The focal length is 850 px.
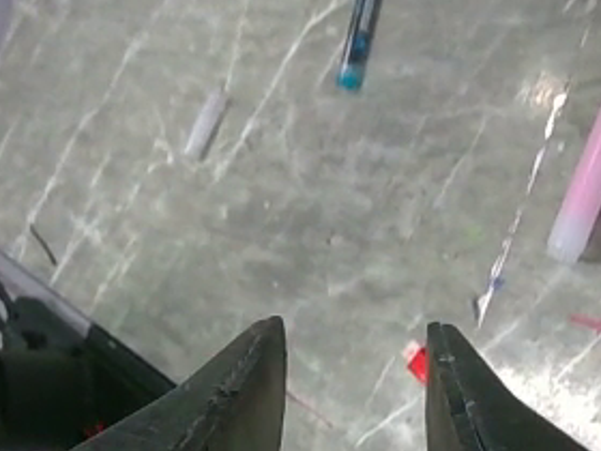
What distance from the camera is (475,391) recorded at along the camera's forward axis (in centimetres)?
10.6

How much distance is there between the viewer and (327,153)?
0.438 m

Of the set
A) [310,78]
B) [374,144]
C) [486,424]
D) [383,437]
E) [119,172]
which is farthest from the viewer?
[119,172]

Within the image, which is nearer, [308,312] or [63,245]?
[308,312]

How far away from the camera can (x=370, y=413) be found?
0.395 m

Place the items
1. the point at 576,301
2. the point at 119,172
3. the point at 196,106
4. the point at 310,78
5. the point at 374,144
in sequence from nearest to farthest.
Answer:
the point at 576,301 → the point at 374,144 → the point at 310,78 → the point at 196,106 → the point at 119,172

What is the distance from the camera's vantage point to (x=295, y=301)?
438mm

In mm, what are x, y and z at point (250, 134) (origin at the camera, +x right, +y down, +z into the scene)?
(-27, -51, 480)

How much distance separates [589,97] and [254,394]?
0.863 ft

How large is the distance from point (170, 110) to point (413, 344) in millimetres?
236

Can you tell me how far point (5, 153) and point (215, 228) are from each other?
0.855ft

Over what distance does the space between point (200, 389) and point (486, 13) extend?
1.019 ft

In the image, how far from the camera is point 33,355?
1.697ft

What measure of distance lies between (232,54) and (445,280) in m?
0.205

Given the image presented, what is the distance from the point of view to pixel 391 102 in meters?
0.412

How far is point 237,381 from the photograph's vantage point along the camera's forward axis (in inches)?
4.50

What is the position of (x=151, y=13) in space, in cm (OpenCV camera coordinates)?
(-9.6, -13.8, 56.4)

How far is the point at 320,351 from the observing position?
0.421m

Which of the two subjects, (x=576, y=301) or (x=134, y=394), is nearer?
(x=576, y=301)

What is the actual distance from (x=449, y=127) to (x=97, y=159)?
28.3cm

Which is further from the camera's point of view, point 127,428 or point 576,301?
point 576,301

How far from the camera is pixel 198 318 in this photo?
489 millimetres

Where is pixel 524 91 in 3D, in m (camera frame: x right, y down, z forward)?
(0.098, -0.058, 0.361)
